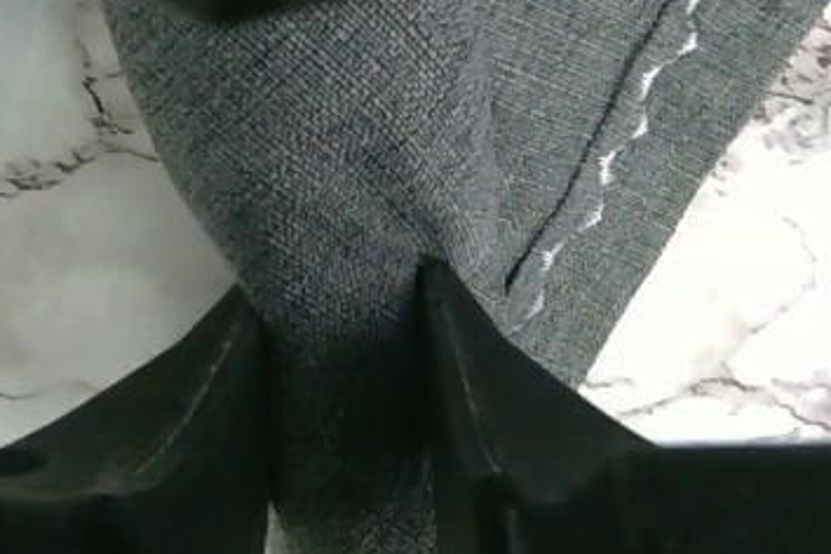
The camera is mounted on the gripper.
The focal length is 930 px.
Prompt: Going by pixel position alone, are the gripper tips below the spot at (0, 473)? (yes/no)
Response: no

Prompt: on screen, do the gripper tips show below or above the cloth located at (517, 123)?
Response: below

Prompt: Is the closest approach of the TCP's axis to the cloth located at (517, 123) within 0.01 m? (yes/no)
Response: no

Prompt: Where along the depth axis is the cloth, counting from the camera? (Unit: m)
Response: 0.161 m

